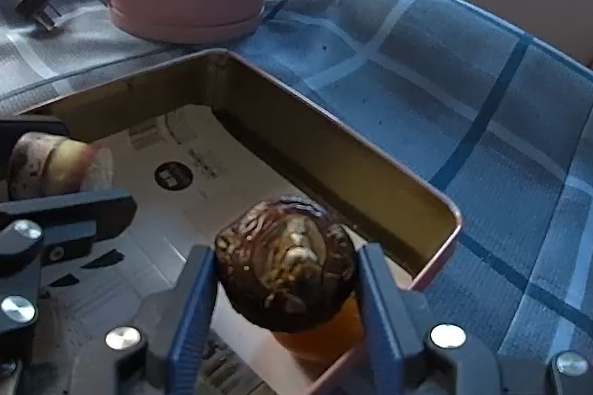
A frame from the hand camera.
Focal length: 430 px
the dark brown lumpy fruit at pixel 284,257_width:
3.7 cm
